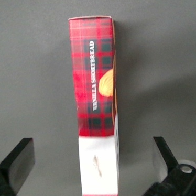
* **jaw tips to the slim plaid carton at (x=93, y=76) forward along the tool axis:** 47 mm.
